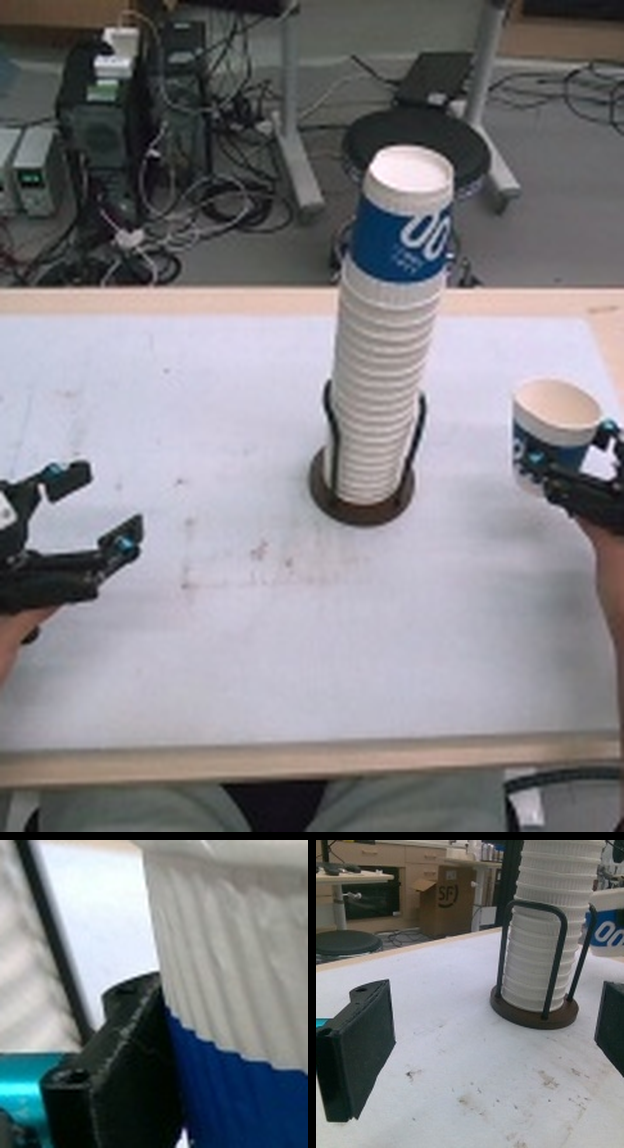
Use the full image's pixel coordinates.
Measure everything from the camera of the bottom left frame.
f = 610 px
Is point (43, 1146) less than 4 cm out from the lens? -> no
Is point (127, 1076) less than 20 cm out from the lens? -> yes
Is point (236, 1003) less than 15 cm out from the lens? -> yes
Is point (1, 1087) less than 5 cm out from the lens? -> no
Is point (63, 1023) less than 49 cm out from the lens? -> yes
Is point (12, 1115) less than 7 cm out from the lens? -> no
